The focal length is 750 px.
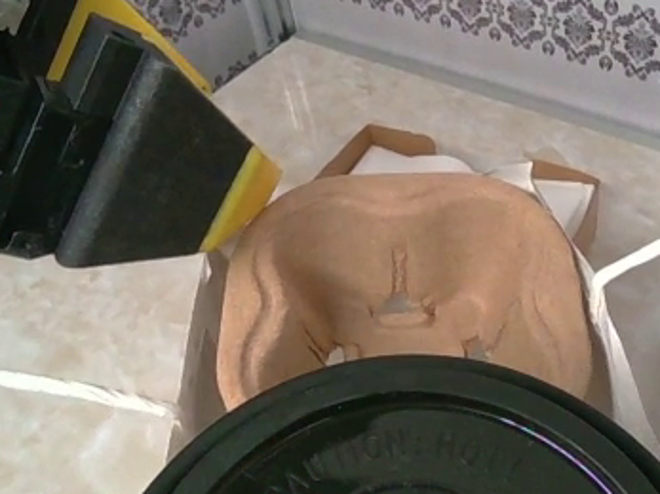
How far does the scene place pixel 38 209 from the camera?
0.198 m

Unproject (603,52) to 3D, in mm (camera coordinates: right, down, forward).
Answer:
(251, -179, 664)

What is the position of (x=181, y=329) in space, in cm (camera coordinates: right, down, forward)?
(-11.3, 6.4, 59.4)

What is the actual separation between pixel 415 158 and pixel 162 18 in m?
0.371

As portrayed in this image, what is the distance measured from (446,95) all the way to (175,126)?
23.42 inches

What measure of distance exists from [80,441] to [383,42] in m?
0.535

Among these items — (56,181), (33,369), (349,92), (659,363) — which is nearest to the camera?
(56,181)

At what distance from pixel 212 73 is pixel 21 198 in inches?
29.45

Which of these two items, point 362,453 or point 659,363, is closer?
point 362,453

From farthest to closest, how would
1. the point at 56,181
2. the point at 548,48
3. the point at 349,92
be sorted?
the point at 349,92 → the point at 548,48 → the point at 56,181

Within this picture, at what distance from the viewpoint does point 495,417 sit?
96mm

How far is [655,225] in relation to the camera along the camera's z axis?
57.7 cm

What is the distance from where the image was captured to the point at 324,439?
0.097 meters

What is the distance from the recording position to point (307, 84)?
81.2 centimetres

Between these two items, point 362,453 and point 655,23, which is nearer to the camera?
point 362,453

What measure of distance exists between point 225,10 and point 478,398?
862 millimetres

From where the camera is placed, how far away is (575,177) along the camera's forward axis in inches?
21.93

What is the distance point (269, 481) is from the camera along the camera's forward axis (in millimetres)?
94

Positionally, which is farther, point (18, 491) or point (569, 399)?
point (18, 491)

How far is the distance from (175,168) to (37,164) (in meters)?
0.033

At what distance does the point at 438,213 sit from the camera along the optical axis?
0.744 ft

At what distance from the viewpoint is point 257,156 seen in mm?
211

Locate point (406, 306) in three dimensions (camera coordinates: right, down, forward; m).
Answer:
(0.026, 0.020, 0.246)
